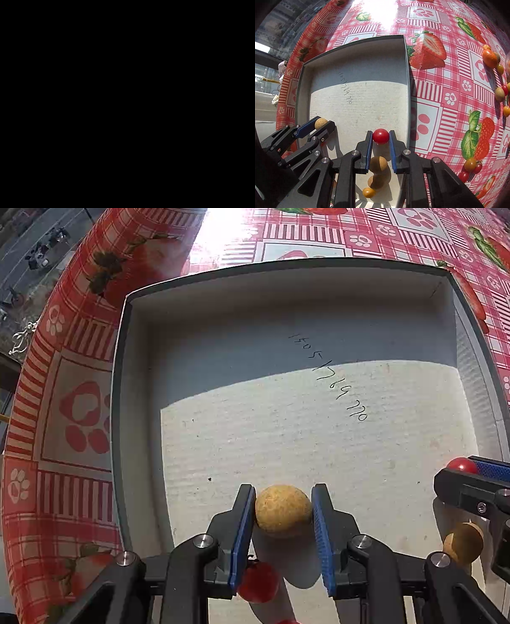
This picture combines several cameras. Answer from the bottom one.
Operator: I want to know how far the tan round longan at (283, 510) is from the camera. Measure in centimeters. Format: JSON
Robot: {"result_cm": 10.3}
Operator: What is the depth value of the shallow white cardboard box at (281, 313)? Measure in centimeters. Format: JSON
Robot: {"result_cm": 15.1}
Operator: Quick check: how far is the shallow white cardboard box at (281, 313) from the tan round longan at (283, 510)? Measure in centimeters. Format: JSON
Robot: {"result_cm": 11.3}
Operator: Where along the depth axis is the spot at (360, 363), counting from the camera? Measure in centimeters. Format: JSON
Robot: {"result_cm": 14.0}
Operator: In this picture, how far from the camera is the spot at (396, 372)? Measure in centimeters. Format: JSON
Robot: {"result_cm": 13.7}
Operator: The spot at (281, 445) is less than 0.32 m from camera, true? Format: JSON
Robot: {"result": true}
